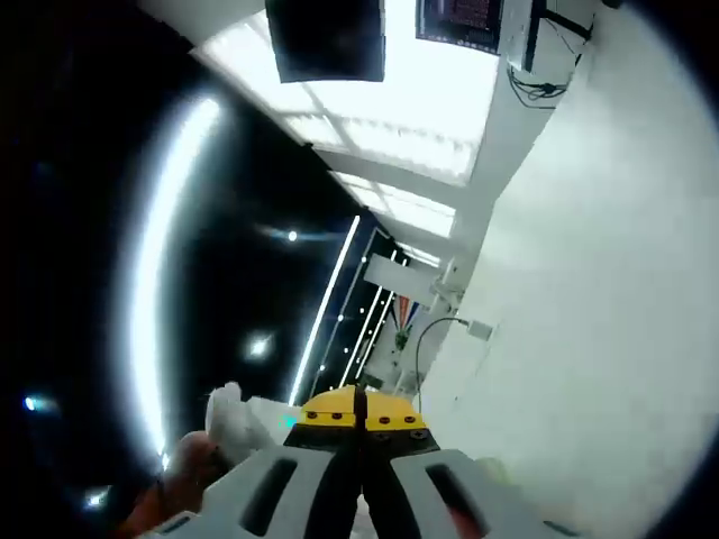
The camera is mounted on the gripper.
nearer the camera, the spot at (536, 297) or the spot at (552, 409):
the spot at (552, 409)
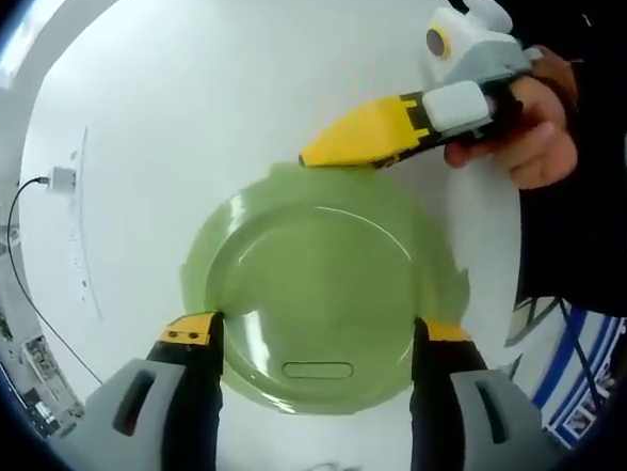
nearer the camera, the spot at (366, 110) or the spot at (468, 231):
the spot at (366, 110)
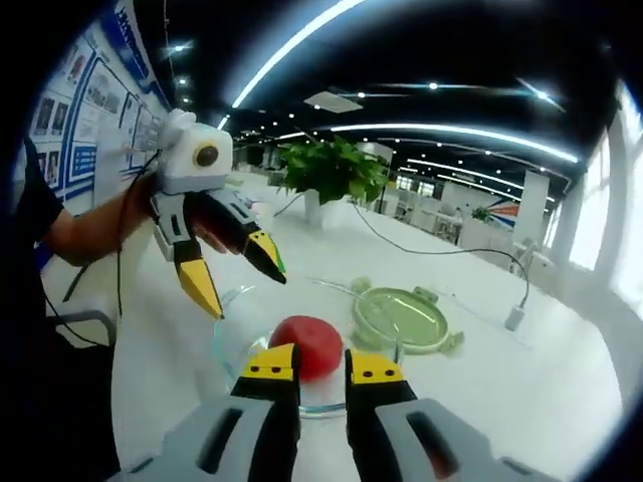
nearer the camera, the spot at (399, 250) or the spot at (371, 385):
the spot at (371, 385)
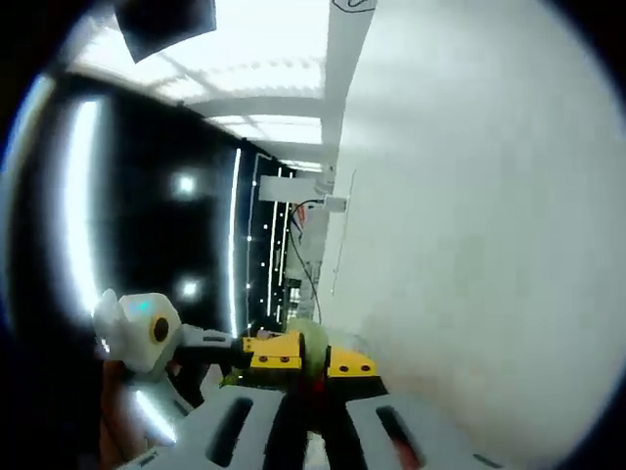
nearer the camera, the spot at (381, 329) or the spot at (300, 68):
the spot at (381, 329)
